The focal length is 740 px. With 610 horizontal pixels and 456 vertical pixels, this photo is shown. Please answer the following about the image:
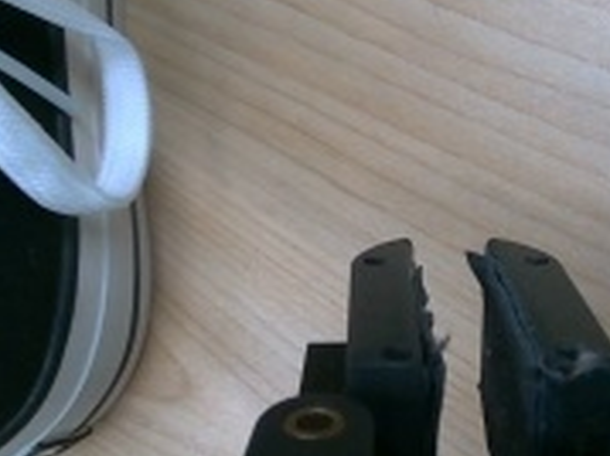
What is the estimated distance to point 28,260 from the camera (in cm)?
13.2

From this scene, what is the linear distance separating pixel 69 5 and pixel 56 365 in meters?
0.06

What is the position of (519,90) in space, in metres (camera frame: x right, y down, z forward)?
(0.044, -0.028, 0.149)

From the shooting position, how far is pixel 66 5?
0.13 meters

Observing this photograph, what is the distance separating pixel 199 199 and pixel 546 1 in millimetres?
85

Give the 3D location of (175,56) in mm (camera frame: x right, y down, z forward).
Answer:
(-28, -39, 171)

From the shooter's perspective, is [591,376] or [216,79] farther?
[216,79]

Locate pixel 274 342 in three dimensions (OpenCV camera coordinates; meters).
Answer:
(-0.006, 0.024, 0.159)

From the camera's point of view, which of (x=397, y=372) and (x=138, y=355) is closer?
(x=397, y=372)

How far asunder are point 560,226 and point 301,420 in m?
0.09

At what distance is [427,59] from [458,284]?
0.157ft

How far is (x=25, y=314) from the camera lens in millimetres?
132

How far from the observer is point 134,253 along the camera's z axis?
153mm

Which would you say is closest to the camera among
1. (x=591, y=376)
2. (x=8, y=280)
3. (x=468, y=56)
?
(x=591, y=376)

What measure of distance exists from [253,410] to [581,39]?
103 mm

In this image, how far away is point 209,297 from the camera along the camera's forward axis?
16.4 cm

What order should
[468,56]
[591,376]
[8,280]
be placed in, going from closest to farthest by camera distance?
[591,376] < [8,280] < [468,56]

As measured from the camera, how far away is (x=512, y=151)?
0.488ft

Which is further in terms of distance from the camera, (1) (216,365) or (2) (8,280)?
(1) (216,365)

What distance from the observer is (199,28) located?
0.17 meters

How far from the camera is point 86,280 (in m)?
0.14

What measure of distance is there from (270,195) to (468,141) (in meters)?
0.04

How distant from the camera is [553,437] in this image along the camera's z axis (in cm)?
7.1
